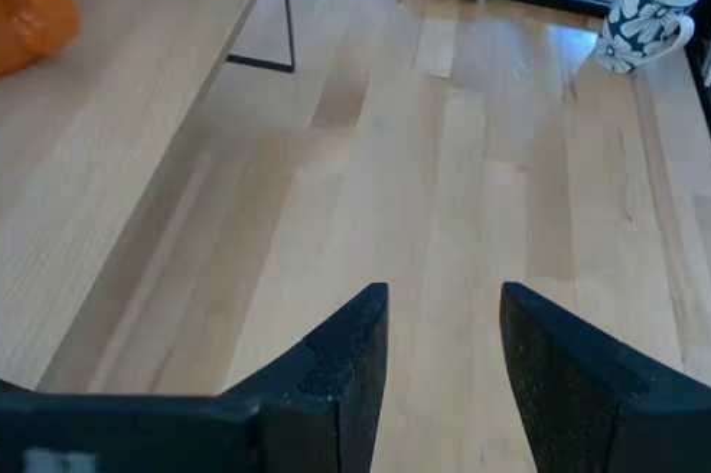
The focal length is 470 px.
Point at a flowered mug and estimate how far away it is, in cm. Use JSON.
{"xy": [649, 26], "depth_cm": 54.2}
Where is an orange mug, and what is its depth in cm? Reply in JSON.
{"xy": [6, 13], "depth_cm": 26.7}
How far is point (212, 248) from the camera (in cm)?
41.1
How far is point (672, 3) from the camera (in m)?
0.52
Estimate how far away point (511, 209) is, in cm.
47.3
